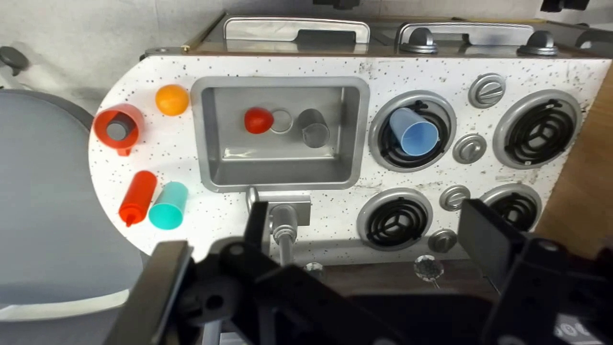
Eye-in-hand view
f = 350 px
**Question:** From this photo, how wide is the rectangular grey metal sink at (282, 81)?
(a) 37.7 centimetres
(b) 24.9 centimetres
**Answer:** (b)

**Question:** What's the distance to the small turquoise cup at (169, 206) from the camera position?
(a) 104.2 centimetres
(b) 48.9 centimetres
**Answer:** (b)

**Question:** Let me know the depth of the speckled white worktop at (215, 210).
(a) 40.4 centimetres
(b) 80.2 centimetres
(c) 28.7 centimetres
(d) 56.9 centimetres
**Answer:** (d)

